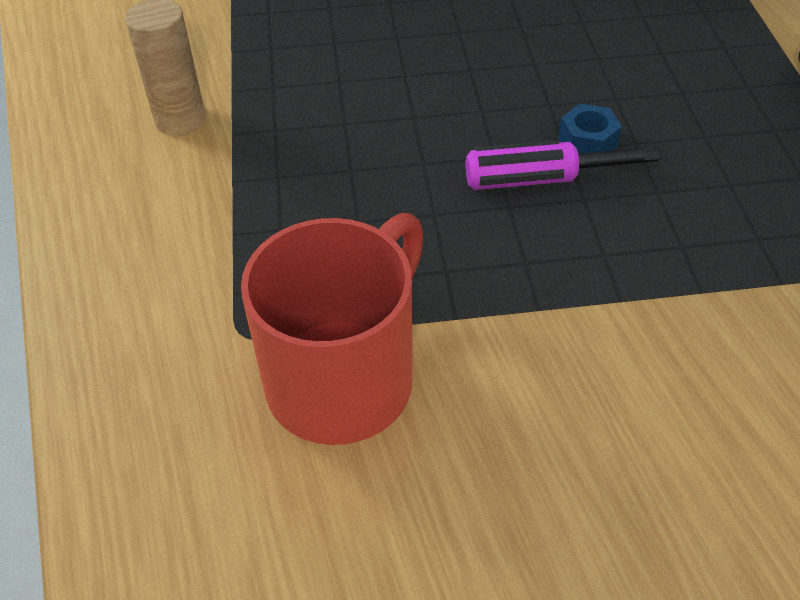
1. So how far is the cylinder located at [166, 66] from the nut located at [590, 129]?
A. 78 millimetres
B. 43 millimetres
C. 144 millimetres
D. 264 millimetres
D
2. Which is closer: the mug located at [331, 303], the nut located at [590, 129]?
A. the mug
B. the nut
A
3. What's the distance from my viewpoint to the surface at [337, 312]?
A. 470 millimetres
B. 306 millimetres
A
